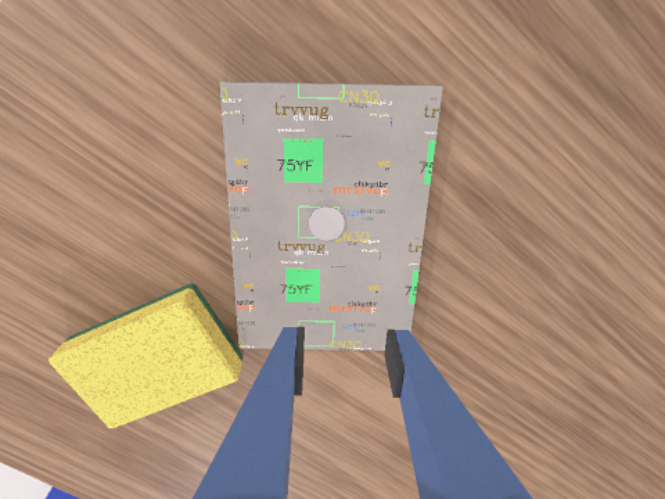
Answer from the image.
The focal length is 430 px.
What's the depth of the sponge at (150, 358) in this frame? 27.4 cm
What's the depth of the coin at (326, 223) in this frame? 25.4 cm
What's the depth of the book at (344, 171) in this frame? 24.3 cm
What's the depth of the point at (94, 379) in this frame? 28.0 cm
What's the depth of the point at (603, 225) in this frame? 27.4 cm
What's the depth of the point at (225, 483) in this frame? 7.6 cm
